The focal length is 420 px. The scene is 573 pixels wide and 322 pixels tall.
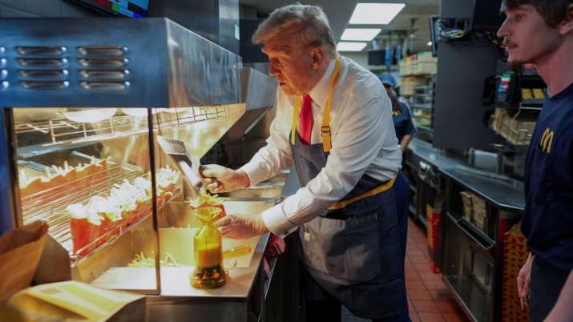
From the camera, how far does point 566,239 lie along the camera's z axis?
1288mm

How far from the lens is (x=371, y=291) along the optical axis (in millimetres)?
1721

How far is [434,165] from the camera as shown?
163 inches

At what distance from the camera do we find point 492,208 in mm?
2682

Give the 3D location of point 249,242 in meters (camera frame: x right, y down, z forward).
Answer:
(-0.14, 0.32, 1.64)

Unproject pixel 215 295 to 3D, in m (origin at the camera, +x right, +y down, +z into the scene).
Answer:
(-0.19, 0.36, 1.11)

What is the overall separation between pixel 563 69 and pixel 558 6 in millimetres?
216

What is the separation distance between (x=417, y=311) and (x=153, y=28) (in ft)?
10.3

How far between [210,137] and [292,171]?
52.0 inches

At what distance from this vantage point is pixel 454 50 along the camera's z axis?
147 inches

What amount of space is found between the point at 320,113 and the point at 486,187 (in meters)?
1.86

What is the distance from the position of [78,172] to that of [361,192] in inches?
40.5

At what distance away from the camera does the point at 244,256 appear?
4.92 ft

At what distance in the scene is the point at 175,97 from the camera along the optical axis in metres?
0.88

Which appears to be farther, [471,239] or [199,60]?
[471,239]

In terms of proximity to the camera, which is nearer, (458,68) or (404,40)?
(458,68)

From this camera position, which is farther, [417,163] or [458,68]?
[417,163]

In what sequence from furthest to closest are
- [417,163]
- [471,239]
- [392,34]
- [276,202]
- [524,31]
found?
[392,34] → [417,163] → [471,239] → [276,202] → [524,31]

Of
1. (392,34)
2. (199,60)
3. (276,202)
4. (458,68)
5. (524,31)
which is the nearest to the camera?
(199,60)

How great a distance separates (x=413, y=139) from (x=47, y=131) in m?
6.31

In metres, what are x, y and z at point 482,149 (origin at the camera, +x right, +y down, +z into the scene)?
(1.83, -0.11, 3.90)

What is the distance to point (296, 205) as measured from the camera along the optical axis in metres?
1.52

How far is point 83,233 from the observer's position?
1.14m
